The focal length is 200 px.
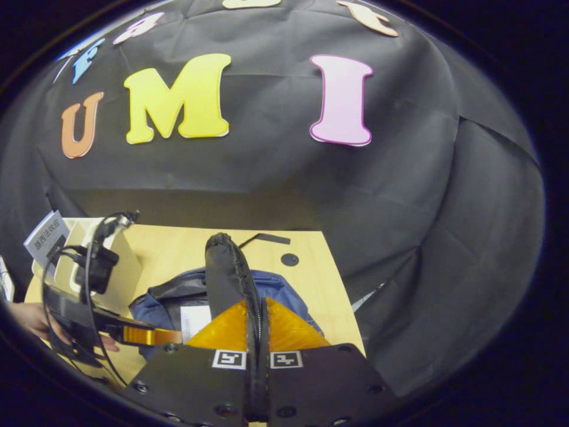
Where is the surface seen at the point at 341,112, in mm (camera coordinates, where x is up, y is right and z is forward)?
(300, 159, 437)

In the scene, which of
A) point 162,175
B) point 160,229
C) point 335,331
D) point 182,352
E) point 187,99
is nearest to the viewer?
point 182,352

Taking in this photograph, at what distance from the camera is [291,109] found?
1.447ft

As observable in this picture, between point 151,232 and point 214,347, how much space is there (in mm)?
728

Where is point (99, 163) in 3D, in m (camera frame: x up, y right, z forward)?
(0.249, -0.685, 0.470)

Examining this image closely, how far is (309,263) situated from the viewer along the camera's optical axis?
57.5 centimetres

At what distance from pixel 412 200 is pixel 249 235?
60.6 centimetres

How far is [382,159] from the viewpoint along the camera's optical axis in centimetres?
52.0

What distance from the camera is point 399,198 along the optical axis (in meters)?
0.589

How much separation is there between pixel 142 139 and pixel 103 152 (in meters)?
0.210

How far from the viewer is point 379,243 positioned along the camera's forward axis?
0.695m

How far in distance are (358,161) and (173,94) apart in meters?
0.577

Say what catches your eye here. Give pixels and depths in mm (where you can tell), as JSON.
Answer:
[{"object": "book", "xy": [47, 234]}, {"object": "bookshelf", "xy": [117, 279], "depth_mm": 303}]

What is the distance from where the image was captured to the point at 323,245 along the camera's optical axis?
2.153 feet

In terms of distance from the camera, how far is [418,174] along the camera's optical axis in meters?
0.537

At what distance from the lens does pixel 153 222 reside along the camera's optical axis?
0.640 m

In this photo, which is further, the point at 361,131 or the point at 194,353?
the point at 361,131
